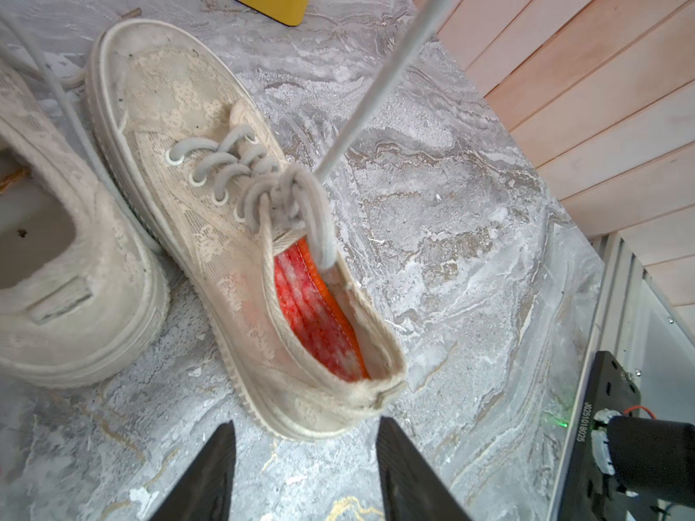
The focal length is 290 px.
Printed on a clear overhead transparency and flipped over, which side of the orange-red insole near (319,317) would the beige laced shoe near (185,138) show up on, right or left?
right
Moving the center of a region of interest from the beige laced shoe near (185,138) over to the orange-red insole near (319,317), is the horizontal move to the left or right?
right
